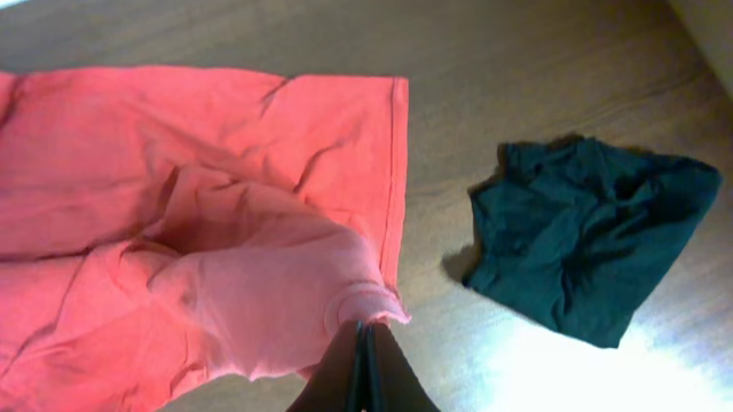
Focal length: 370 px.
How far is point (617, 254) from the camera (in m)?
0.354
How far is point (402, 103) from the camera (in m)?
0.429
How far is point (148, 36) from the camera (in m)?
0.451
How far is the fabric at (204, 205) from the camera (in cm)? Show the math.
Physical size ≈ 33.9 cm
Endpoints: (204, 70), (204, 381)
Size in pixels = 381 - 70 = 311 px
Depth = focal length × physical size / size in pixels = 370 × 33.9 / 311 = 40.3 cm
